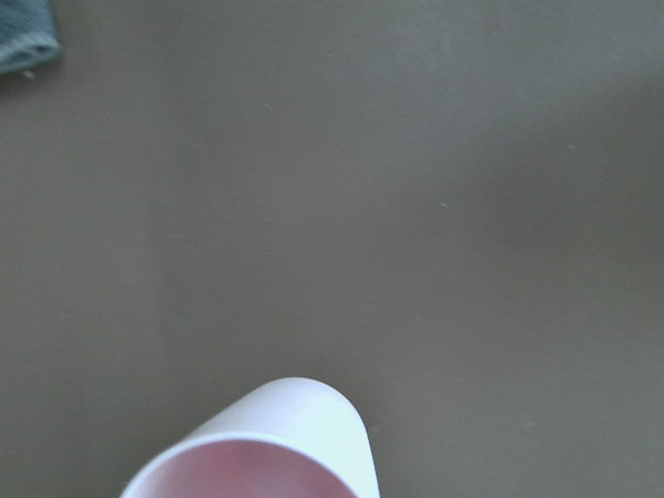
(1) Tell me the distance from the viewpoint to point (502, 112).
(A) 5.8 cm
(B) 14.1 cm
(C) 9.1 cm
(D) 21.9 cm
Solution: D
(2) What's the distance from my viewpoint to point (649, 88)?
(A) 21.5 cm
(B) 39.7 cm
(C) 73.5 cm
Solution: A
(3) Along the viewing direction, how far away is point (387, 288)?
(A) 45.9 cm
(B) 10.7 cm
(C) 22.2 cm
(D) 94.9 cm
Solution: C
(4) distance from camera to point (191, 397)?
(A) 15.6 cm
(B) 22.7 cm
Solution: B
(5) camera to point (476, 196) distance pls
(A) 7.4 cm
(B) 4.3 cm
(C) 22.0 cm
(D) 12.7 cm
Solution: C
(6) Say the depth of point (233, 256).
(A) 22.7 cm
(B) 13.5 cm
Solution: A
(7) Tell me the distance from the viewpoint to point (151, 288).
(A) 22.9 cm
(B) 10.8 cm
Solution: A
